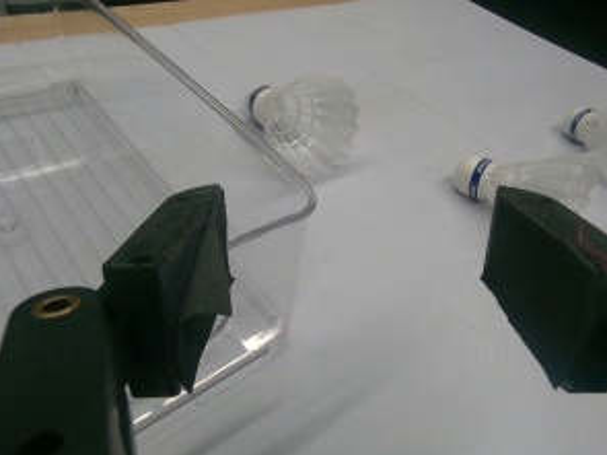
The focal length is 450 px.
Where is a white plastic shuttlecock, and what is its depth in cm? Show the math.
Location: (307, 110)
Endpoints: (297, 80), (320, 174)
Span in the image = sqrt((320 - 297)^2 + (174 - 80)^2) = 97 px
Physical span ≈ 5.9 cm
Depth = focal length * physical span / span in the image = 450 * 5.9 / 97 = 27.4 cm
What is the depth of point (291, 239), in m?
0.144
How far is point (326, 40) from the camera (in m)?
0.439
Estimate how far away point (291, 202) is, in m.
0.152
